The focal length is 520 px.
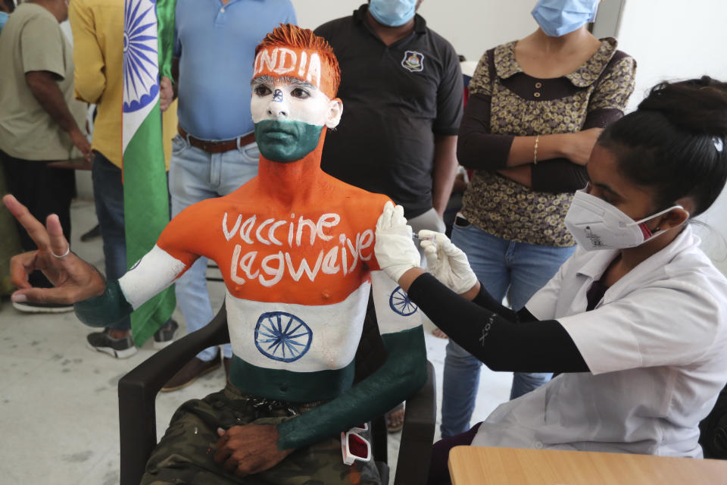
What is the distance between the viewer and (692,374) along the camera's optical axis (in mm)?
900

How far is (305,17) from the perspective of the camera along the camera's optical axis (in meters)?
3.71

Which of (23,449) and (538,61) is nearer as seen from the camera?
(538,61)

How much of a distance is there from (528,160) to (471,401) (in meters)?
0.79

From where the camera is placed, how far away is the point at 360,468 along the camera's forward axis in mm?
1036

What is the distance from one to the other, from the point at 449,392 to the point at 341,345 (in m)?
0.68

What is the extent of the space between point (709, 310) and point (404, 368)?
1.79 feet

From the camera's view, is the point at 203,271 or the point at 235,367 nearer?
the point at 235,367

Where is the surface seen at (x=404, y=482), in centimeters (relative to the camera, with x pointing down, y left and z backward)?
(47, -8, -101)

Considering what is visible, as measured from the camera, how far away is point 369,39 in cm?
172

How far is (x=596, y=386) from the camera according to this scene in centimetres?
100

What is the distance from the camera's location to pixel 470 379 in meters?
1.64

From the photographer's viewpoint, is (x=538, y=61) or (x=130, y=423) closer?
(x=130, y=423)

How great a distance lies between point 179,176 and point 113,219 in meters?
0.60

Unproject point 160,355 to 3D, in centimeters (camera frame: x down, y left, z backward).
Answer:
(26, 46, -120)

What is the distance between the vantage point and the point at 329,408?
1026 millimetres

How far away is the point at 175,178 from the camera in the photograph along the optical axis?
1906mm

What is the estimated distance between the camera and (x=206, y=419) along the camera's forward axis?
3.70ft

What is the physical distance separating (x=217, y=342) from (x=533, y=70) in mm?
1133

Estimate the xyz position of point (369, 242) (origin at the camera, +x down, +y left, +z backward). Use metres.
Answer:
(0.00, -0.01, -1.09)

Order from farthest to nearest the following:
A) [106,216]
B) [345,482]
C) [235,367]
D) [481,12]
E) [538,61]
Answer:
[481,12]
[106,216]
[538,61]
[235,367]
[345,482]

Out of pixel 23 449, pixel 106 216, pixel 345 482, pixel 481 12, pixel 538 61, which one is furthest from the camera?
pixel 481 12

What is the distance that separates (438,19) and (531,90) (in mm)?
2481
